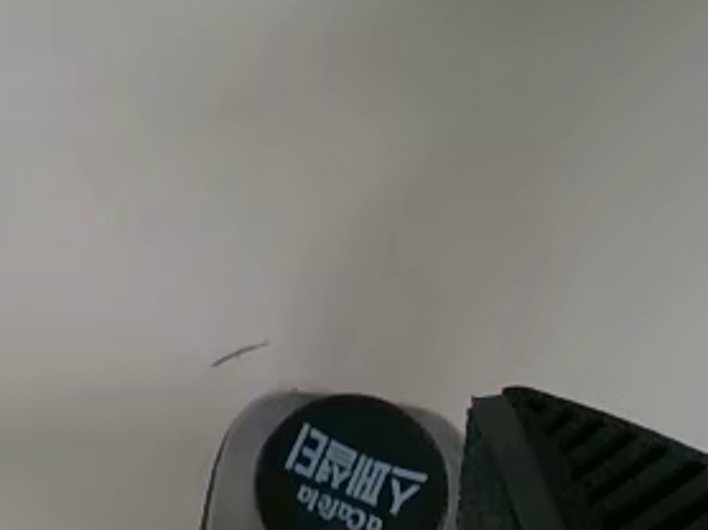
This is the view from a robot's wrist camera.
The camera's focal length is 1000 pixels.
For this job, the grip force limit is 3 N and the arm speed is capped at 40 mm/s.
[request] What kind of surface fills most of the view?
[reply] A plain, pale surface
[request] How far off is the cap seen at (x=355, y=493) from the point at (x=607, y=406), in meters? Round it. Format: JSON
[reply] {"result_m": 0.21}
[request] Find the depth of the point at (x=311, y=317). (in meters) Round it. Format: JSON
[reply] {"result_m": 0.38}
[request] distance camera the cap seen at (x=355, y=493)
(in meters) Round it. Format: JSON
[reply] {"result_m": 0.19}
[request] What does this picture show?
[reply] A greyish object with a round black top bearing white lettering sits on a pale surface, next to a ribbed black gripper finger.
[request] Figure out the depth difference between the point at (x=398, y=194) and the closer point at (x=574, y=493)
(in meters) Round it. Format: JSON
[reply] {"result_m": 0.31}
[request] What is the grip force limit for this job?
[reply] 3 N
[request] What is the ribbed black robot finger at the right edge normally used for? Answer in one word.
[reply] Gripping
